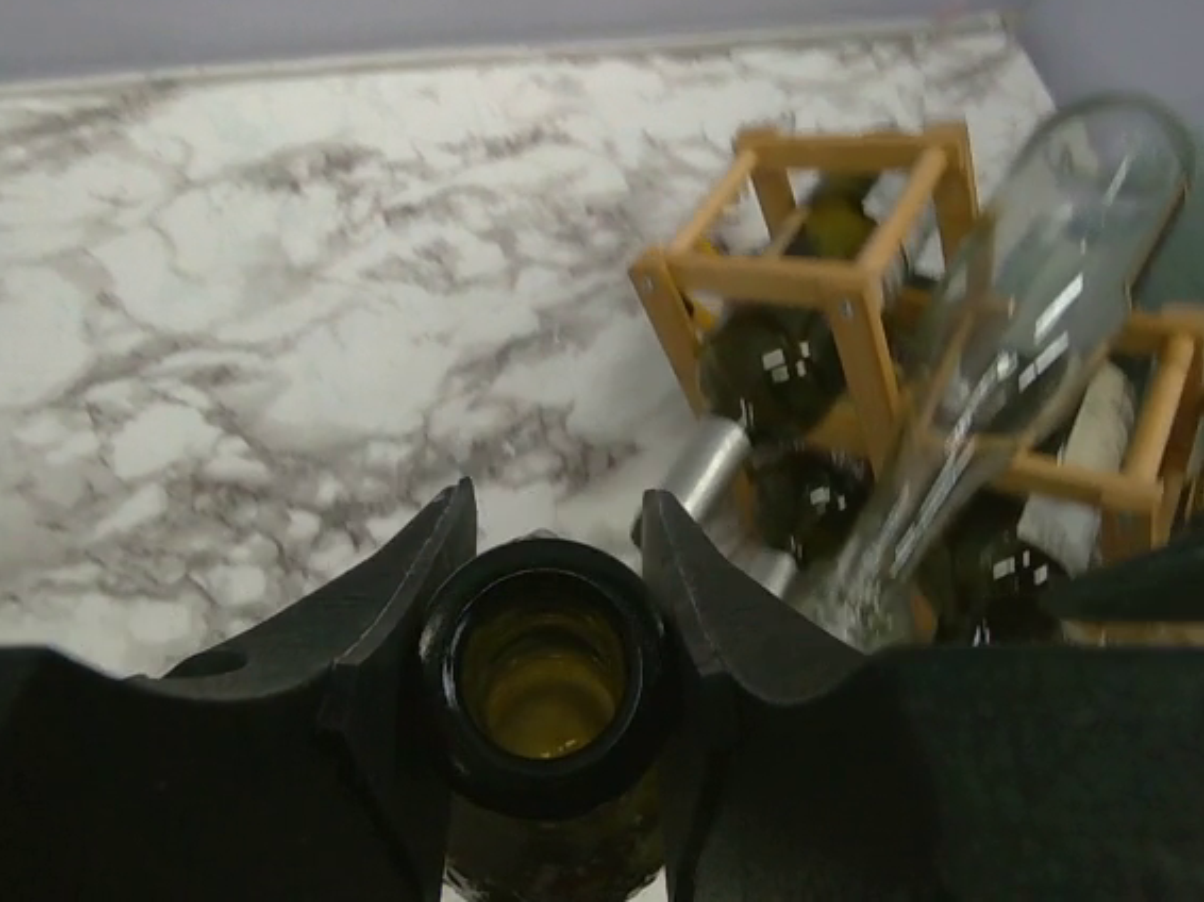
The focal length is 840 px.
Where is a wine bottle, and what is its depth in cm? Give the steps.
Location: (1028, 311)
Edges: (921, 328), (1068, 410)
Size in the image = sqrt((1068 - 921)**2 + (410 - 328)**2) = 168 px
True size ~ 7.1 cm
Depth = focal length * true size / size in the image = 840 * 7.1 / 168 = 35.5 cm
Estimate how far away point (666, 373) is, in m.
0.587
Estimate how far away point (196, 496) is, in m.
0.470
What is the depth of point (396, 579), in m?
0.099
